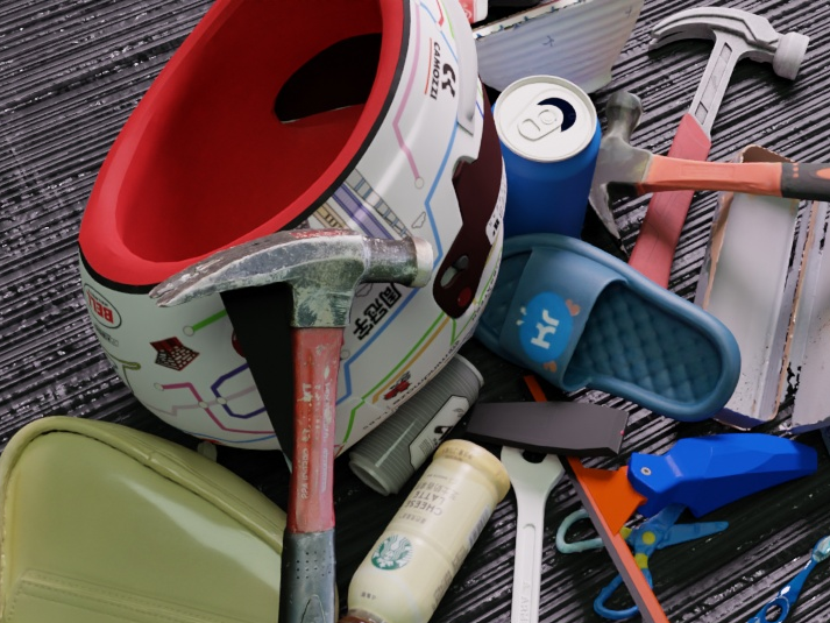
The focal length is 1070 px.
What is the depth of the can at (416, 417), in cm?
75.1
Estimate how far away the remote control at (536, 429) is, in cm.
74.5
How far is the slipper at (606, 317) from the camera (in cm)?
74.4
